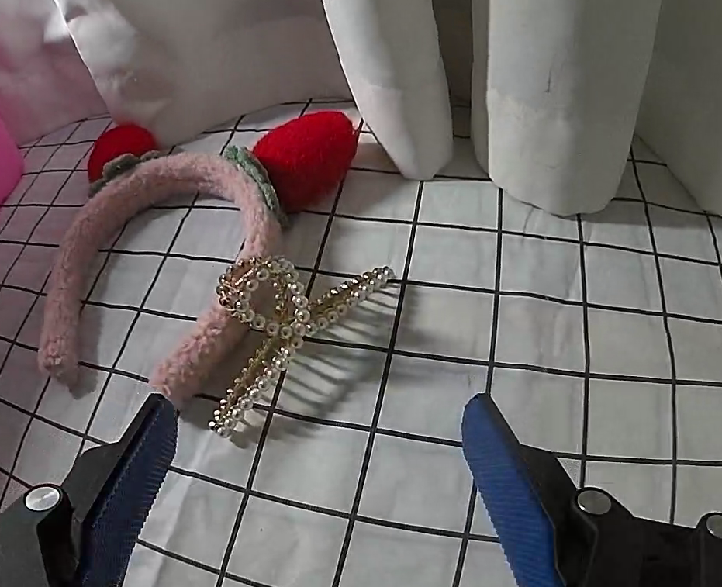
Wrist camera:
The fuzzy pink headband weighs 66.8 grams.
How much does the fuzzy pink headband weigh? 66.8 grams
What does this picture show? A fuzzy pink headband with red decorations and a pearl-studded hair clip lie on a white cloth with black grid lines, in front of a two-jawed gripper.
Camera-to-grid cloth at (627, 382) range? Depth: 19.9 cm.
Of the fuzzy pink headband at (69, 267) and the point at (81, 505), which is a longer way from the camera? I'd go with the fuzzy pink headband at (69, 267).
Depth estimate for the point at (651, 271), please. Approximately 22.9 cm.
Is the point at (172, 383) nearer than 9 cm to the camera or not? No.
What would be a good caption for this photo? Pink headband and pearl hair clip on a grid cloth.
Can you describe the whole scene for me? A fuzzy pink headband with two red decorations and green trim lies on a white cloth with a black grid pattern, with a gold and pearl hair clip resting against it. Pale fabric hangs in folds at the back, and a bit of something bright pink shows at the left edge. Two blue-padded black gripper jaws reach in from the bottom.
